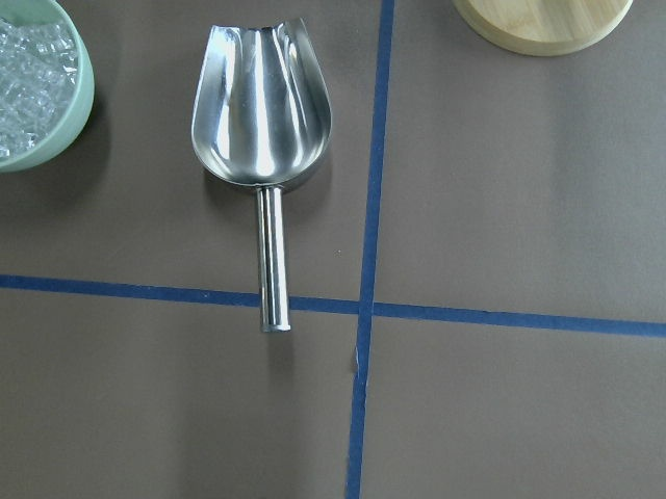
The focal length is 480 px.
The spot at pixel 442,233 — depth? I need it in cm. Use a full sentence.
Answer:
The distance from the camera to the spot at pixel 442,233 is 35.8 centimeters.
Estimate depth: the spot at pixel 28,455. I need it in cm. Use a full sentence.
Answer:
The estimated depth of the spot at pixel 28,455 from the camera is 34.6 centimeters.
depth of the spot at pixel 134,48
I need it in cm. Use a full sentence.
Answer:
The distance from the camera to the spot at pixel 134,48 comes out to 37.9 centimeters.
